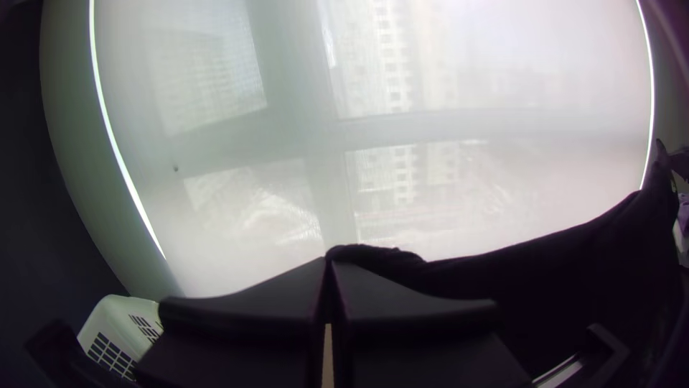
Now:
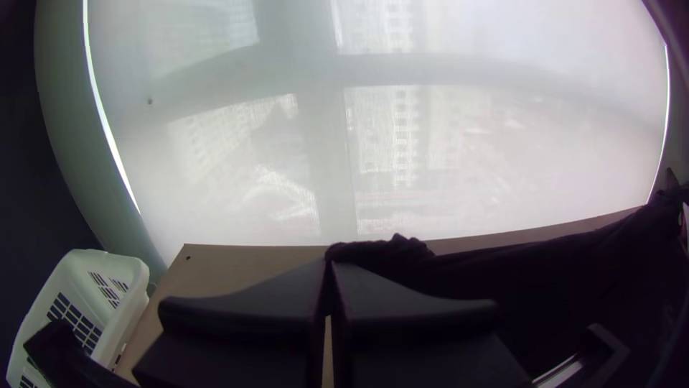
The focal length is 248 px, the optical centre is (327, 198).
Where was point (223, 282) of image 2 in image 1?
hidden
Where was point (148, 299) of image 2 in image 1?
hidden
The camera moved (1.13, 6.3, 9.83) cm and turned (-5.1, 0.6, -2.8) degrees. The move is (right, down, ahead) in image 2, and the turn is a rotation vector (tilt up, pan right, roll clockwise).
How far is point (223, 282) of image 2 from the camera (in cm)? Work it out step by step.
Same point in image 1: hidden, so can't triangulate
Depth ≈ 23.8 cm
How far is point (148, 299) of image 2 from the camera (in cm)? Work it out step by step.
Same point in image 1: hidden, so can't triangulate
Depth ≈ 22.1 cm
